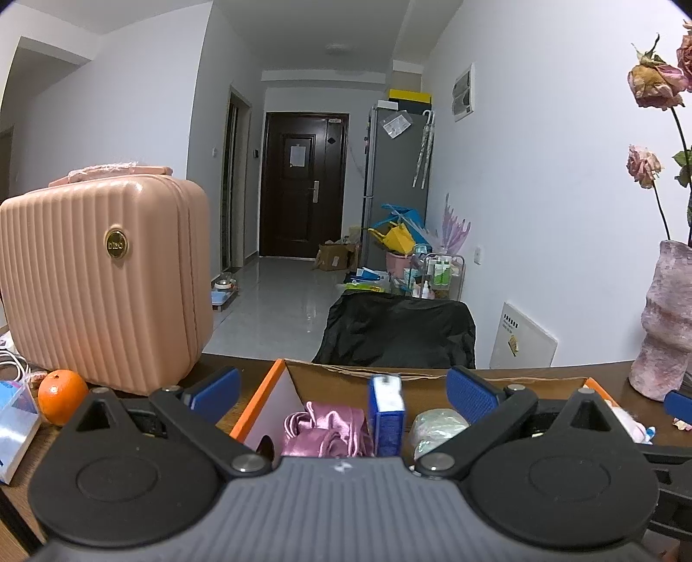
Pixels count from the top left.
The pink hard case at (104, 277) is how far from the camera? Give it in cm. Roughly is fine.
25

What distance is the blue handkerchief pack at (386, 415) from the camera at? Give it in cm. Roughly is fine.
22

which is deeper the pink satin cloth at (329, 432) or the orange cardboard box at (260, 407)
orange cardboard box

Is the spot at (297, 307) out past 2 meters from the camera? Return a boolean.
true

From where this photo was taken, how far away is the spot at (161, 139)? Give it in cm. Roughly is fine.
211

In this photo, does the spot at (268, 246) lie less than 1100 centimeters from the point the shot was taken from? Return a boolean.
true

